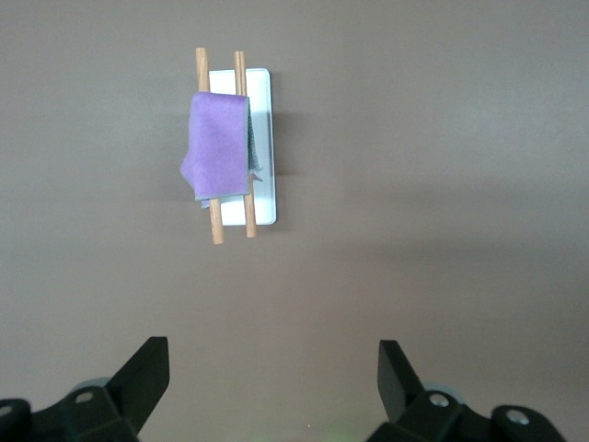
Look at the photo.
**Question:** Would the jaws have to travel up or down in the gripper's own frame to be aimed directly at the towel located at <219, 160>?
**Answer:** Up.

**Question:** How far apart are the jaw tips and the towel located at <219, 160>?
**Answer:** 0.325 m.

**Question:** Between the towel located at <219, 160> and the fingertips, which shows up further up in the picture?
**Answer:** The towel located at <219, 160>.

